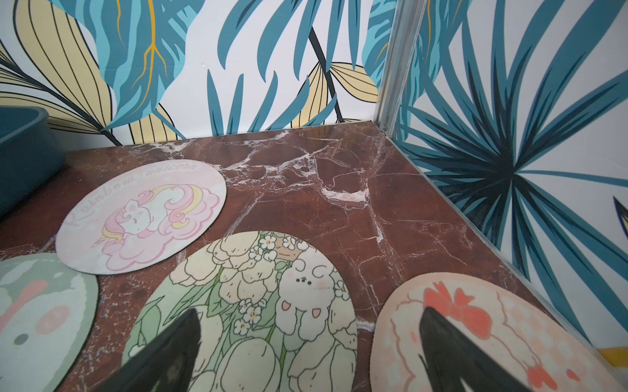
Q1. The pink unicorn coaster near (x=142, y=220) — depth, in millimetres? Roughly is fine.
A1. 261mm.

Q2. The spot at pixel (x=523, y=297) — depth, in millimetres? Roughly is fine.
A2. 205mm.

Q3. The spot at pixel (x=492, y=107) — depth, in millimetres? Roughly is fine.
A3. 282mm.

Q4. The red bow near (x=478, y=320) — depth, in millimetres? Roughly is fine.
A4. 189mm.

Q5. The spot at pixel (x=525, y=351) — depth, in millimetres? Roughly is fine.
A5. 174mm.

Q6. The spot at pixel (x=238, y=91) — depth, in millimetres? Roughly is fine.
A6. 408mm.

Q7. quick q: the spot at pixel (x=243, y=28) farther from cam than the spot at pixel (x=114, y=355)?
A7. Yes.

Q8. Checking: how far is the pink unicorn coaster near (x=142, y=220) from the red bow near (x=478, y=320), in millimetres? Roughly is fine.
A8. 357mm.

